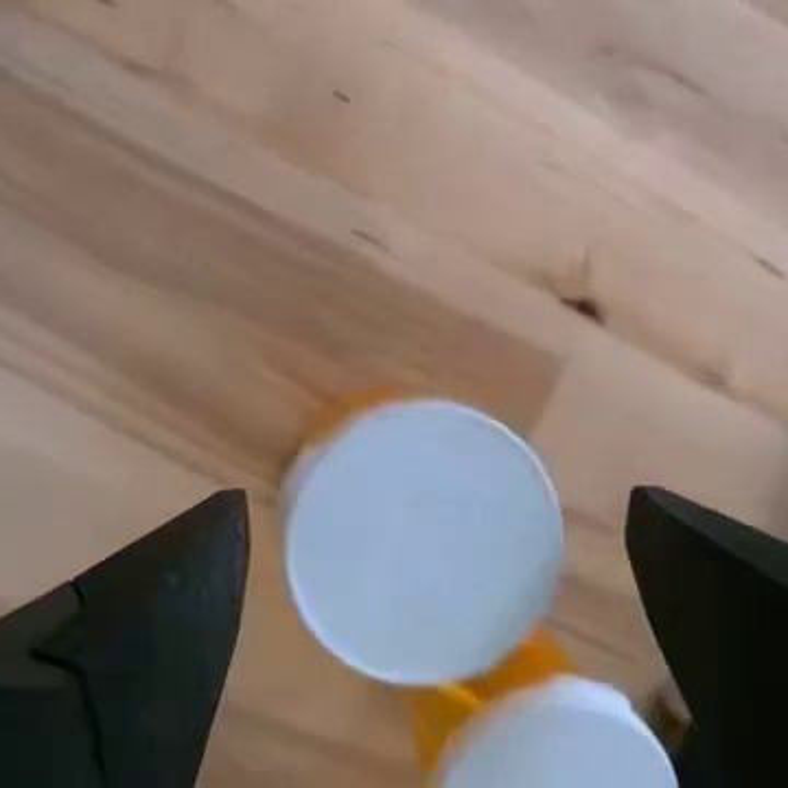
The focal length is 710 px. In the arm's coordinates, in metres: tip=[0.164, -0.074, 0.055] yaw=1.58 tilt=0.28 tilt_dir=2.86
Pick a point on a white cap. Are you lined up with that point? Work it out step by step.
White cap: at (423, 515)
Spot straight below the gripper: (436, 493)
Offset right in the image ≈ -0.003 m
Offset up in the image ≈ -0.004 m
Image right, in the arm's axes = (cos(yaw), sin(yaw)) = (cos(1.58), sin(1.58)) = (-0.009, 1.000)
Image up, in the arm's axes = (-sin(yaw), cos(yaw)) = (-1.000, -0.009)
Move = offset right * image right + offset up * image up = -0.003 * (-0.009, 1.000) + (-0.004) * (-1.000, -0.009) = (0.004, -0.003) m
Goal = tip + move = (0.164, -0.074) + (0.004, -0.003) = (0.168, -0.077) m
Length of the move = sqrt(0.004^2 + (-0.003)^2) = 0.005 m
Lined up (within 0.02 m)? 0.005 < 0.02, so yes
